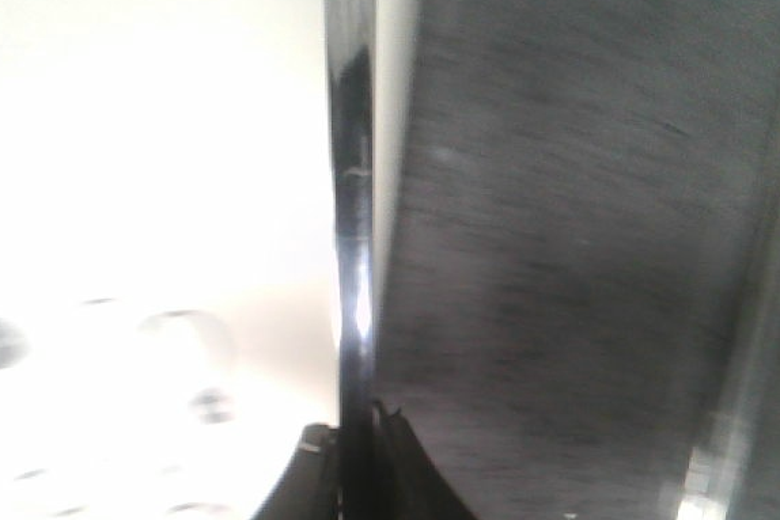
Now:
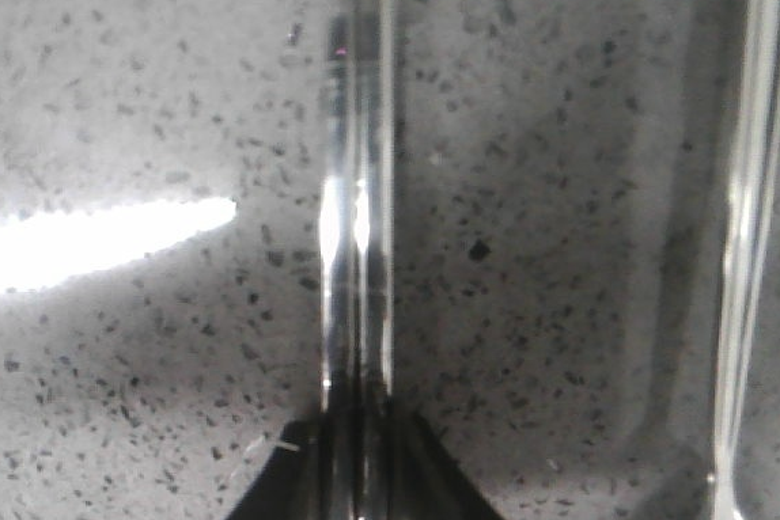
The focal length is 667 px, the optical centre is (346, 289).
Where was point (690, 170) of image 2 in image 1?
out of view
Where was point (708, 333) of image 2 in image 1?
out of view
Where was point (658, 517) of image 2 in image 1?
out of view
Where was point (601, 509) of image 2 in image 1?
out of view
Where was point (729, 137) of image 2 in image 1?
out of view
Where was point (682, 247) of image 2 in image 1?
out of view
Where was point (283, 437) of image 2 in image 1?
on the gripper
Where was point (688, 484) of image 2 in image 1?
out of view
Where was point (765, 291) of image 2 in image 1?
out of view
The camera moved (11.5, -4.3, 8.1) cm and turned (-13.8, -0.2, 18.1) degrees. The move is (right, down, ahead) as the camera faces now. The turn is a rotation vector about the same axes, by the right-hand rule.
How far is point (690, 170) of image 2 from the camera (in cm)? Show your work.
Match in image 1: out of view, so can't triangulate
Depth ≈ 11.0 cm
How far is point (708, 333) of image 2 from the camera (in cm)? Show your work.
Match in image 1: out of view, so can't triangulate
Depth ≈ 12.0 cm
